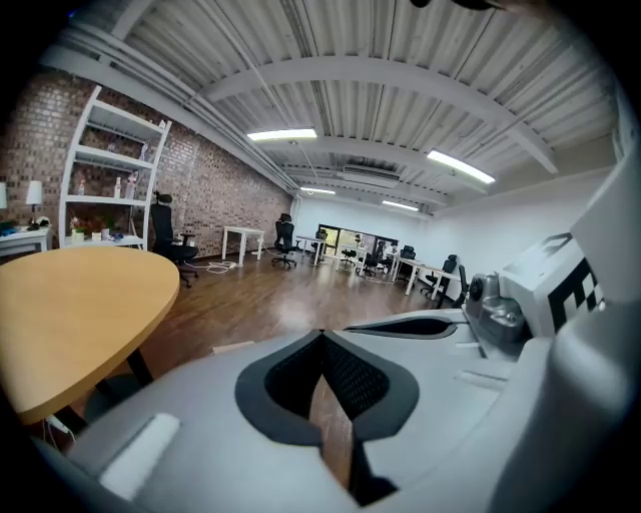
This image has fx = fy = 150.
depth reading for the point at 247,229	3.19m.
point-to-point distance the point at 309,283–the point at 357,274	1.97m.
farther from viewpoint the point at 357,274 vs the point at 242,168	The point at 357,274.
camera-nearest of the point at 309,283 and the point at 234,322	The point at 234,322.
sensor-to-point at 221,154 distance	2.42m.
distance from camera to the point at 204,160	2.10m.
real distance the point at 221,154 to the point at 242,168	0.73m.
